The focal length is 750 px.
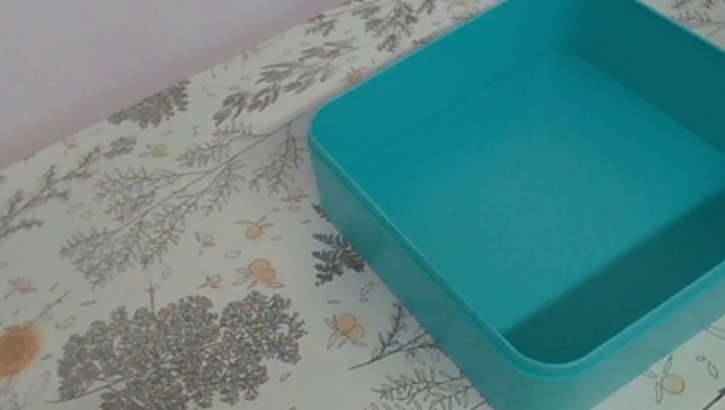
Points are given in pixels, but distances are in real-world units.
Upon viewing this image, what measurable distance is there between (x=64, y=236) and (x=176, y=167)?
7.9 centimetres

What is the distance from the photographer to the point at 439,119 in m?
0.45

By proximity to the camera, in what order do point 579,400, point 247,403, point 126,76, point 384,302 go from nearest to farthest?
point 579,400
point 247,403
point 384,302
point 126,76

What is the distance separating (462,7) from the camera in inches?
20.20

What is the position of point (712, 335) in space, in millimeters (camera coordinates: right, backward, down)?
(157, -351, 60)

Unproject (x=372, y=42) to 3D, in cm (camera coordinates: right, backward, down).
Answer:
(0.5, -50.2, -10.5)

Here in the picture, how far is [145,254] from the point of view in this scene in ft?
1.35

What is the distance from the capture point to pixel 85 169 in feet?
1.50

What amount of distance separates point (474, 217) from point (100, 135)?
0.809ft

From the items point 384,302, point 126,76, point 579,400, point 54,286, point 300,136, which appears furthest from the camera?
point 126,76

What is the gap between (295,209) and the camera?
0.42 m

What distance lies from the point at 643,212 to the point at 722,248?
0.04 meters

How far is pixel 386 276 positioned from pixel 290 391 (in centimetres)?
7.4

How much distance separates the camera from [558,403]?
0.30 m

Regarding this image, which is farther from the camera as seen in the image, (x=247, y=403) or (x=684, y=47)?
(x=684, y=47)

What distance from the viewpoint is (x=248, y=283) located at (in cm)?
39.3

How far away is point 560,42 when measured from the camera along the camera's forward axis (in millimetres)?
466

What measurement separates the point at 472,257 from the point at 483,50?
0.408 feet

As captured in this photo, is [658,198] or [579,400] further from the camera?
[658,198]

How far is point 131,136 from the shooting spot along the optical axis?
47.2cm

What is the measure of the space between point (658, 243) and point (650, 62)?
10.2 centimetres

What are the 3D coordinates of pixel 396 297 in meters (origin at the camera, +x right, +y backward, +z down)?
(0.016, -0.372, 0.046)

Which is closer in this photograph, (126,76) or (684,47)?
(684,47)
